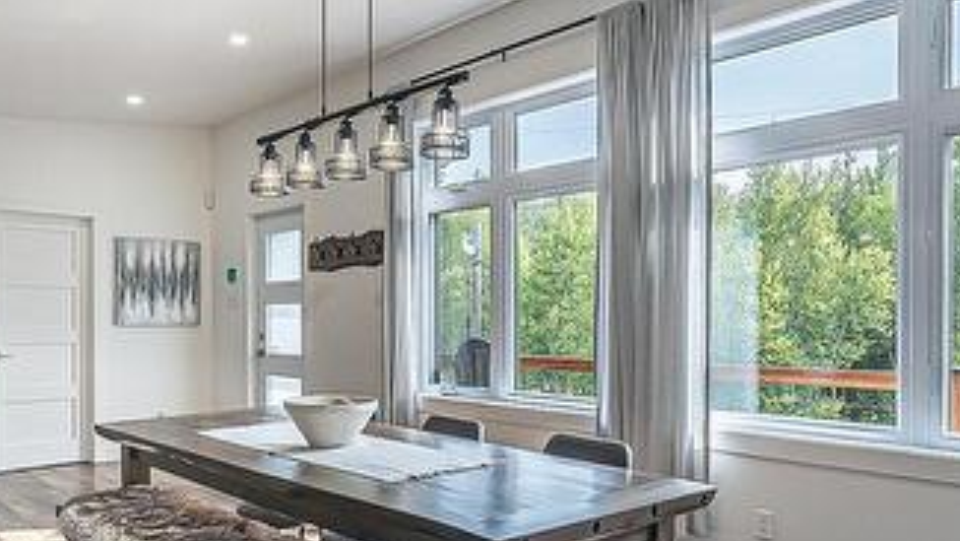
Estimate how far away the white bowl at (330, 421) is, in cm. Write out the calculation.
Opposite edges: (283, 407), (377, 407)
Real span ≈ 29.1 cm
Span in pixels = 377 - 283 = 94 px
Focal length ≈ 840 px
Distance from the camera = focal length × real span / span in pixels = 840 × 29.1 / 94 = 260.0 cm
